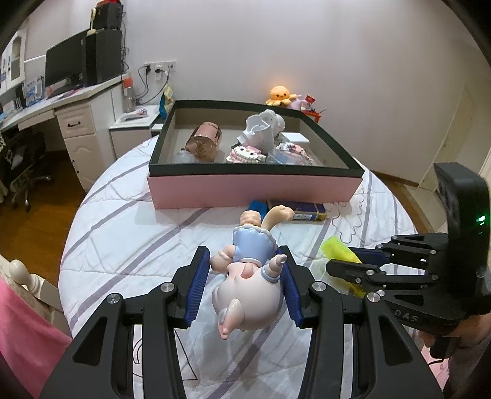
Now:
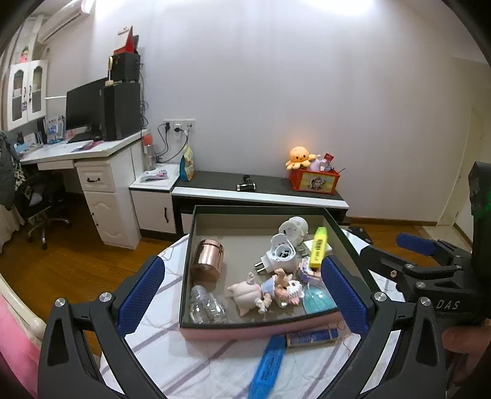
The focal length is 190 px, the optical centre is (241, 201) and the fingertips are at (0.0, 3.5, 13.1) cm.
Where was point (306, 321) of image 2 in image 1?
[289, 179]
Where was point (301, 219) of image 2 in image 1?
[278, 115]
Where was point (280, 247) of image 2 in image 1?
[255, 127]
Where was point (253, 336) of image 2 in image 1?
[230, 202]
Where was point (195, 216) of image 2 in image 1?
[174, 109]
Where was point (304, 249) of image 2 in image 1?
[282, 138]
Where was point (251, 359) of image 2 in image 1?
[227, 227]
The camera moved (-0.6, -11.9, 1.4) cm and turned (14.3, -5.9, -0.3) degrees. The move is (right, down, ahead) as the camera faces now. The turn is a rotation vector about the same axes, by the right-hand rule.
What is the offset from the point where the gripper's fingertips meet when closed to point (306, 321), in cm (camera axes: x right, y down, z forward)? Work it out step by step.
In image 1: (289, 179)
Lens distortion: too large to triangulate
Depth ≈ 18.5 cm
Right of the camera ≈ 7.9 cm
Down from the camera ≈ 14.4 cm
From the fingertips = (right, down, depth) − fingertips = (7.9, 14.4, 18.5) − (0.0, 3.5, 13.1) = (7.9, 10.9, 5.4) cm
Between the fingers? no
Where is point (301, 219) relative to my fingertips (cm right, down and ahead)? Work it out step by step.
In image 1: (278, 115)
Lens distortion: too large to triangulate
Depth ≈ 36.2 cm
Right of the camera ≈ 12.0 cm
Down from the camera ≈ 3.5 cm
From the fingertips = (right, down, depth) − fingertips = (12.0, 3.5, 36.2) − (0.0, 3.5, 13.1) = (12.0, 0.0, 23.1) cm
Between the fingers? no
